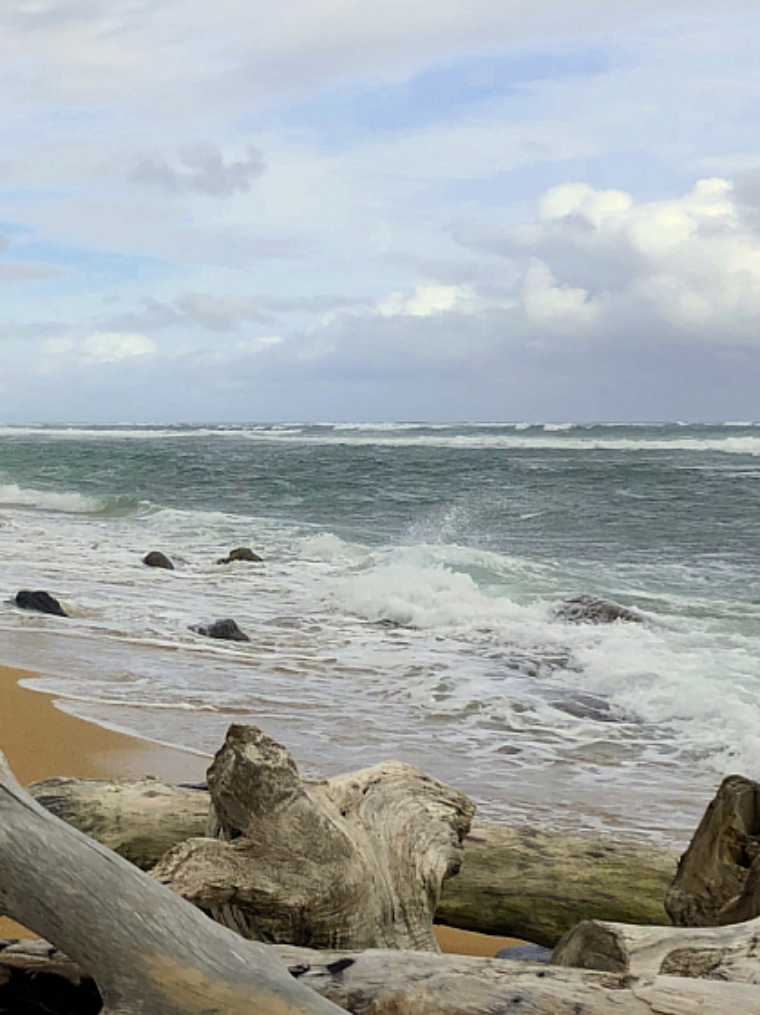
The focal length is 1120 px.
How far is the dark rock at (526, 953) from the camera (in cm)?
360.8
